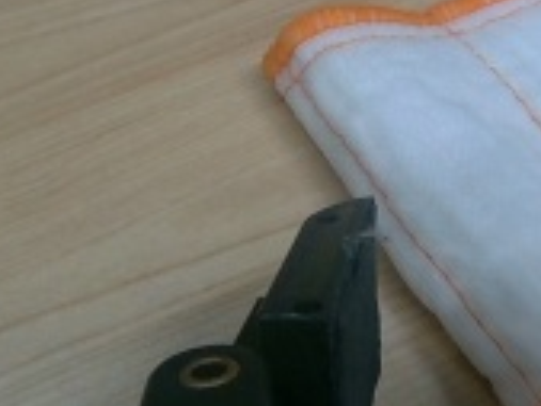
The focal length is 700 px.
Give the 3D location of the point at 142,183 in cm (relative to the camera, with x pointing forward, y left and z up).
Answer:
(15.7, 2.6, 0.4)

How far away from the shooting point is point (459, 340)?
0.420 ft

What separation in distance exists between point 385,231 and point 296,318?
71 mm

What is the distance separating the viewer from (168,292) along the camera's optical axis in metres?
0.142

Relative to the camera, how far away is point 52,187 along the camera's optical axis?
15.8 centimetres

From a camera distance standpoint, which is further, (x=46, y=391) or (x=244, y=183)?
(x=244, y=183)

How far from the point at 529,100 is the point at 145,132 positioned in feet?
0.288

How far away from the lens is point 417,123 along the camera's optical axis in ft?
0.476

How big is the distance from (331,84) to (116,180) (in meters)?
0.050

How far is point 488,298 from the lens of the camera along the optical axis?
0.128 meters

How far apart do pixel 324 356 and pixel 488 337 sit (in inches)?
2.51

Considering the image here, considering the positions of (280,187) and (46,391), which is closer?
(46,391)

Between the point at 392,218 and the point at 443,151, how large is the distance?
0.72 inches

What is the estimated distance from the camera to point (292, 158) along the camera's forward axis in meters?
0.159

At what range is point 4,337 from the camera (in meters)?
0.139

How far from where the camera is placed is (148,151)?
0.162 metres

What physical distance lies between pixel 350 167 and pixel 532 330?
0.166 feet

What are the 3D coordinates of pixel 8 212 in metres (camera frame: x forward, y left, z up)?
(0.155, 0.051, -0.002)

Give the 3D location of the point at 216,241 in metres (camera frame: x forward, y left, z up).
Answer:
(0.148, 0.010, -0.008)

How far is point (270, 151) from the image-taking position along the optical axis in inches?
6.30
